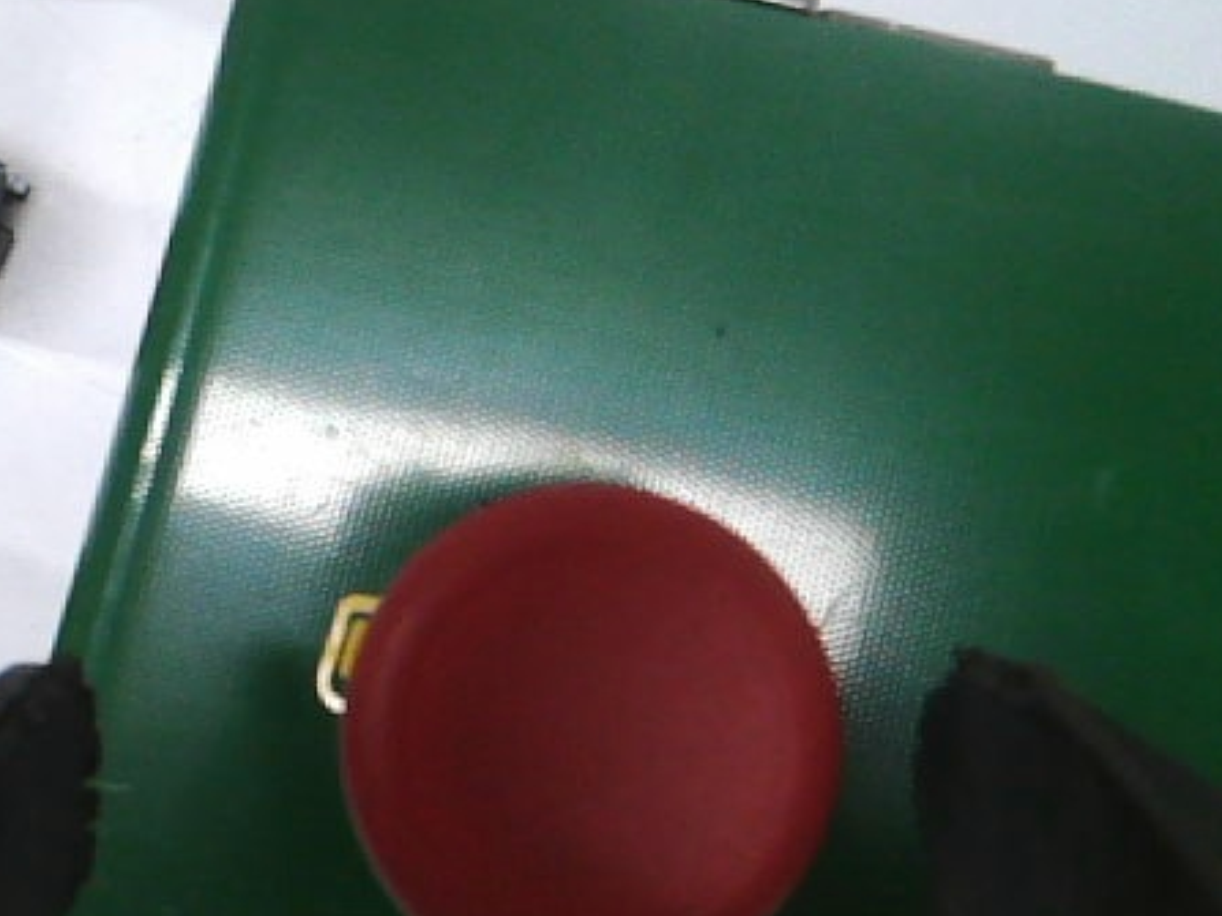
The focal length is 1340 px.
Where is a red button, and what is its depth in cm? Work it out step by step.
Position in the image: (594, 723)
Endpoints: (359, 665), (826, 820)
Span in the image = sqrt((826 - 359)^2 + (820 - 665)^2) = 492 px
Actual span: about 4.9 cm
Distance = focal length * actual span / span in the image = 1340 * 4.9 / 492 = 13.3 cm
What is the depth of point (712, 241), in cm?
17.9
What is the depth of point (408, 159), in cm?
18.0
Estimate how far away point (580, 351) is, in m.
0.178
